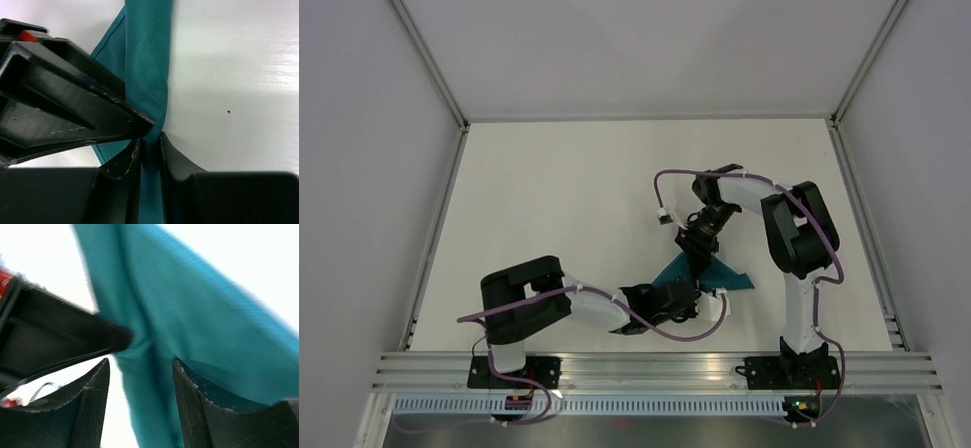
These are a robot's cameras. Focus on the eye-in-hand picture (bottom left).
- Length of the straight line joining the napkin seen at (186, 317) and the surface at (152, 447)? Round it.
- 12 centimetres
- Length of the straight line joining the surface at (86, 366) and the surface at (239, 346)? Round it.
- 20 centimetres
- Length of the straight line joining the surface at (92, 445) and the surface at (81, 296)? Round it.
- 15 centimetres
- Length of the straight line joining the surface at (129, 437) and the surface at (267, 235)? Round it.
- 25 centimetres
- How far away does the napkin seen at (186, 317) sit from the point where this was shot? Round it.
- 13 centimetres
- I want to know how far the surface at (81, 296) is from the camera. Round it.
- 21 centimetres
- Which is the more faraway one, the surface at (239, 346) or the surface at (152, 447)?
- the surface at (152, 447)
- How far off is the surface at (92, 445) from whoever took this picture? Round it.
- 10 centimetres
